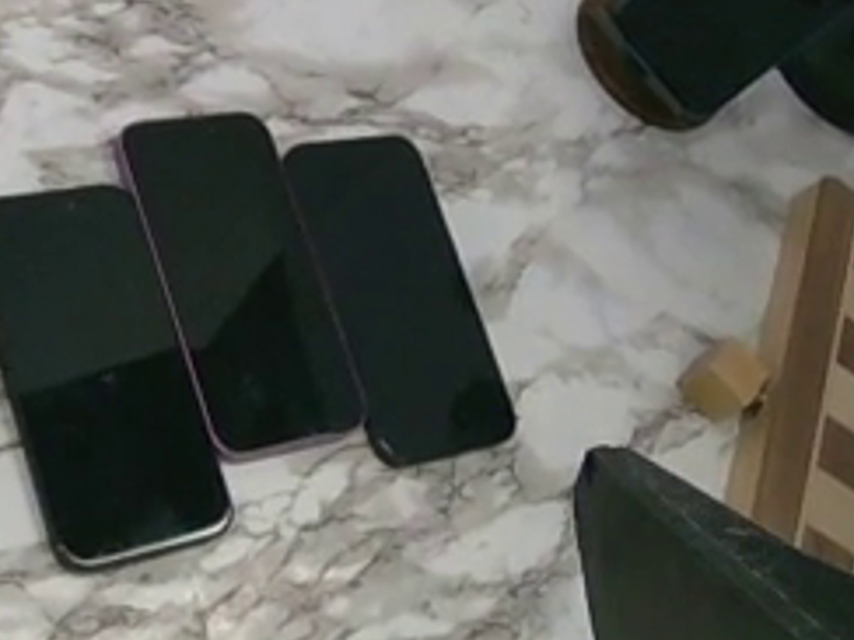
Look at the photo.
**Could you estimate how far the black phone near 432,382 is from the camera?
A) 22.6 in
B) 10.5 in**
A

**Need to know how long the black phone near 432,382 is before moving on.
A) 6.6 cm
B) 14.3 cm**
B

